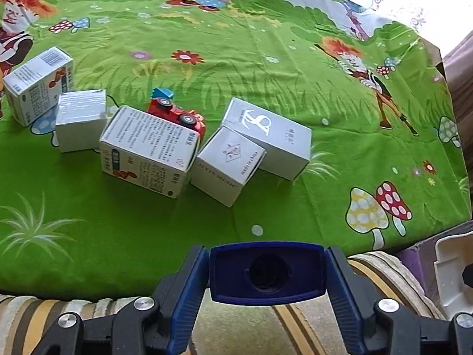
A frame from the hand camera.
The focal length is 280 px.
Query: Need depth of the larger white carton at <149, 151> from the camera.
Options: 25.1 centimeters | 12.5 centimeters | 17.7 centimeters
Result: 17.7 centimeters
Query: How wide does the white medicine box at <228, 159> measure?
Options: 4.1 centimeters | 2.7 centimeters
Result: 4.1 centimeters
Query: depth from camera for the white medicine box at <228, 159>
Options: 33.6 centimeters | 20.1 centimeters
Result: 20.1 centimeters
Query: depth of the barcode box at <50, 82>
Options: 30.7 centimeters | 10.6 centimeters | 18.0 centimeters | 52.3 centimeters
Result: 18.0 centimeters
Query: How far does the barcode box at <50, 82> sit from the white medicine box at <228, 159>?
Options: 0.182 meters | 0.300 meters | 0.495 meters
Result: 0.182 meters
